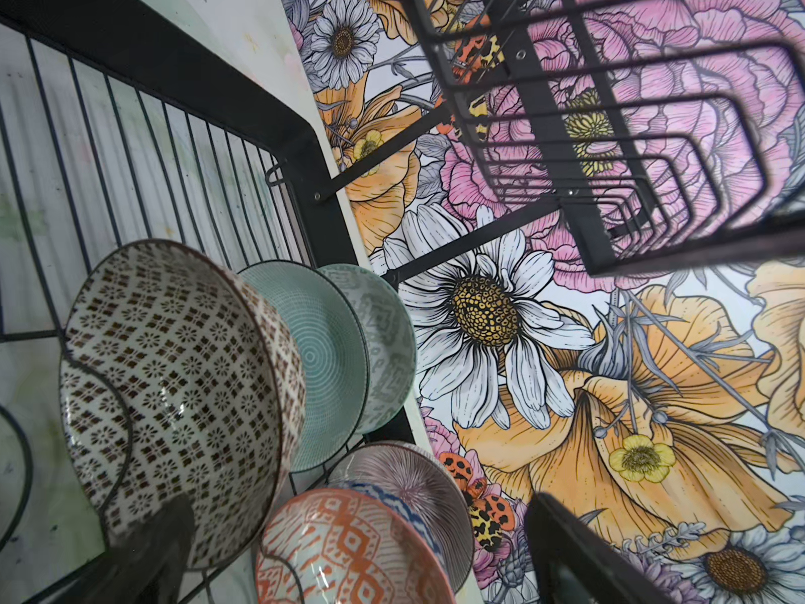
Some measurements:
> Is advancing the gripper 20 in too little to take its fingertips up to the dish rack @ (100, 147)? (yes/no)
No.
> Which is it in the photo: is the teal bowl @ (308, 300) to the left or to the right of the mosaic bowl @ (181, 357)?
Right.
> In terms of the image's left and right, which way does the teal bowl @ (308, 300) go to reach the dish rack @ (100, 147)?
Left.
